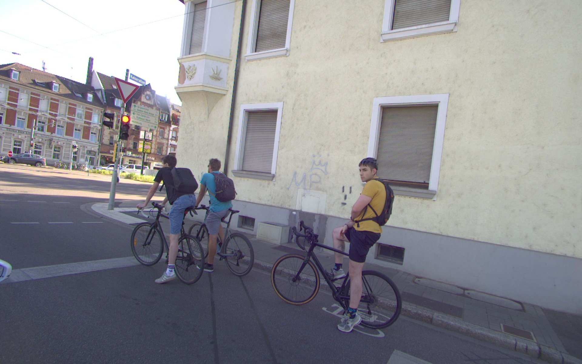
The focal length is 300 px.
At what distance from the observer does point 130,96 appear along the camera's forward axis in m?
10.2

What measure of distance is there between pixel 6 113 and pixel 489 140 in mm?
59855

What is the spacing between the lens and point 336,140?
727cm

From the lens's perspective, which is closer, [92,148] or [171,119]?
[92,148]

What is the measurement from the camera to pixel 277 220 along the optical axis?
7968 mm

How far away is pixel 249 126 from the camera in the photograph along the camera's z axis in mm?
8924

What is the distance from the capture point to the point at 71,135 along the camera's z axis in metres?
50.6

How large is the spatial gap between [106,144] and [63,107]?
332 inches

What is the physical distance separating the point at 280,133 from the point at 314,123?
1.05 m

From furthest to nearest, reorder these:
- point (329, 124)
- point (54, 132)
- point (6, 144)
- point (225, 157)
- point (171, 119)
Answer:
point (171, 119)
point (54, 132)
point (6, 144)
point (225, 157)
point (329, 124)

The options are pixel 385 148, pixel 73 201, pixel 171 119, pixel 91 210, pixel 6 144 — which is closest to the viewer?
pixel 385 148

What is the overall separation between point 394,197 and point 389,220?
0.25 metres

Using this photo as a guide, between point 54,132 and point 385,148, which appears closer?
point 385,148

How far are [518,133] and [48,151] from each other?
61.1 meters

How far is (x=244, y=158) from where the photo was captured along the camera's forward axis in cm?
893

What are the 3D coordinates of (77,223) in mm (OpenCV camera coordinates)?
(-5423, 802, 7539)

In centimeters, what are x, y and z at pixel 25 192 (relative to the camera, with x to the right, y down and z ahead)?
(-1056, 8, 1183)

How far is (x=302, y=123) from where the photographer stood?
305 inches

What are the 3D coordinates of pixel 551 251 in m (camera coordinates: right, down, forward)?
(4.43, 1.00, 5.11)

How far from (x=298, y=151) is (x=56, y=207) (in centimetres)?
788

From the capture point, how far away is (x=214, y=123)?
30.9ft

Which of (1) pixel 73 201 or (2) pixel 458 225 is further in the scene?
(1) pixel 73 201

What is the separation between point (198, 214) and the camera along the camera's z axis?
444 centimetres
